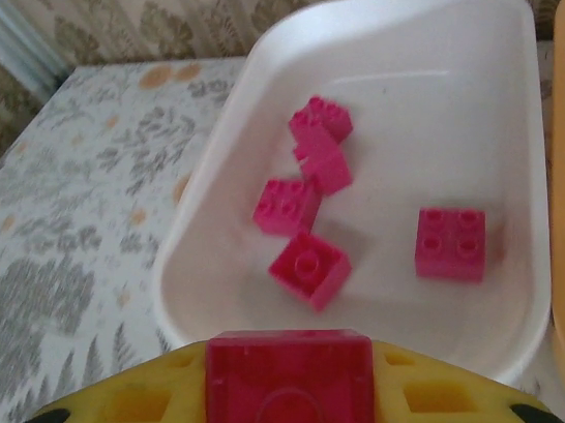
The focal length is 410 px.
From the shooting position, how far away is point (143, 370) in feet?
0.25

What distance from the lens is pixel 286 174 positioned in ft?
0.92

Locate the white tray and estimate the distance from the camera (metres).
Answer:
(436, 96), 0.274 metres

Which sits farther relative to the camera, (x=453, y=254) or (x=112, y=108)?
(x=112, y=108)

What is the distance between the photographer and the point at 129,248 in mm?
297

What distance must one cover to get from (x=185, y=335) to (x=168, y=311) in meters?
0.01

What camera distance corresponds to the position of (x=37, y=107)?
1.771 feet

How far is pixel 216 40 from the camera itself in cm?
40.6

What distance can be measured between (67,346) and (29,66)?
1.333ft

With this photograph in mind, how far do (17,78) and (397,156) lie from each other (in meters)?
0.50

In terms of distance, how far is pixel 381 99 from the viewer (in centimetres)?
29.1

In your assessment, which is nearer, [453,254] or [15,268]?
[453,254]

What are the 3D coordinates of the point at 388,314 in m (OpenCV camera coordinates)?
(0.054, 0.053, 0.206)

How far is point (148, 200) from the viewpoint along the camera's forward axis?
319mm

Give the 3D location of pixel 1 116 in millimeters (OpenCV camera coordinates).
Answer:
(-355, -120, 505)

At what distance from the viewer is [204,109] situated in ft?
1.19

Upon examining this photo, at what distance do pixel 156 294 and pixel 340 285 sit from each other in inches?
3.81

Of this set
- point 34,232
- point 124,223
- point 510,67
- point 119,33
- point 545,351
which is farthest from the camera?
point 119,33
